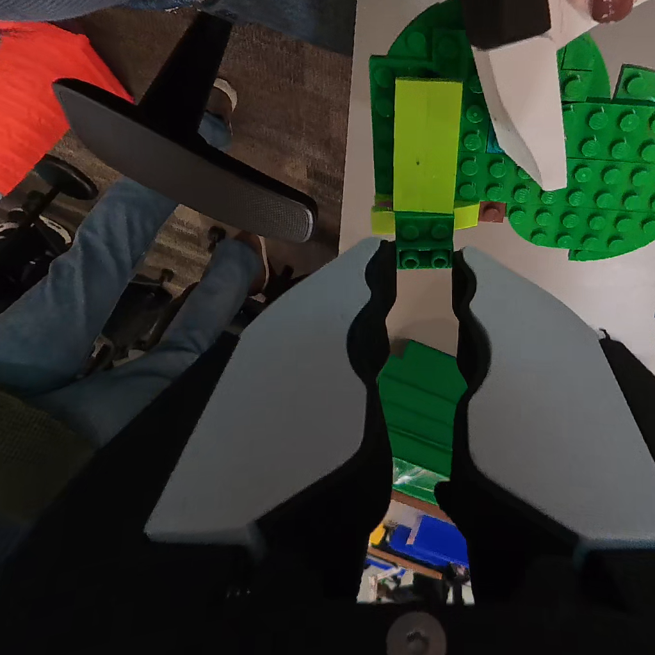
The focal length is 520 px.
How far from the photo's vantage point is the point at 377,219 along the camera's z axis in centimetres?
14.9

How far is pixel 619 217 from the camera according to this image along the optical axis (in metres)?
0.14

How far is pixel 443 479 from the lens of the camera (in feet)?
1.71

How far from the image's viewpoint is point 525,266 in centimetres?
36.4

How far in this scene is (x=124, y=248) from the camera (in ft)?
4.59

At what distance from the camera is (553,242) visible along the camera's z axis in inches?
6.00

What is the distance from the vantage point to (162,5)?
37.7cm

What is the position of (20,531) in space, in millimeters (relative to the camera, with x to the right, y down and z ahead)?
(-151, 103, 312)

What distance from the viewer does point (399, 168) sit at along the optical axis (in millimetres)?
126

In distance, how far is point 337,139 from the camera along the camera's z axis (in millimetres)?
1383
